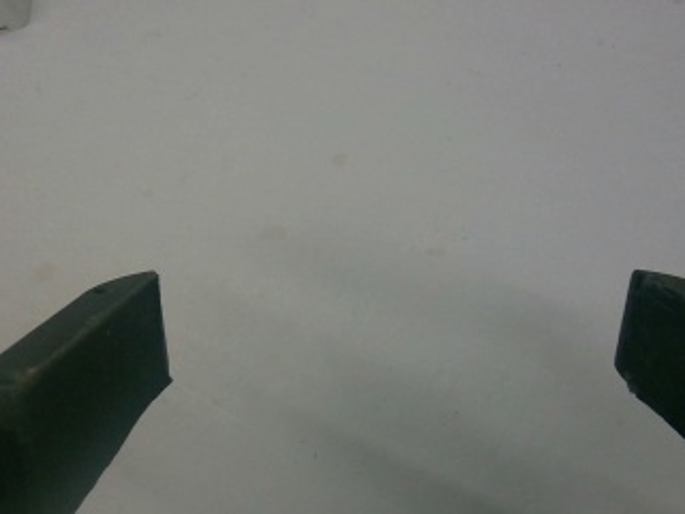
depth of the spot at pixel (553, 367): 13 cm
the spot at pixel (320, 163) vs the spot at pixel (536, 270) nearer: The spot at pixel (536, 270)
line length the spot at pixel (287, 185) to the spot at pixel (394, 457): 11 cm
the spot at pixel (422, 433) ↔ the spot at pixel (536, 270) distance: 6 cm
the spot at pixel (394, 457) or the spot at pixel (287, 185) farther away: The spot at pixel (287, 185)
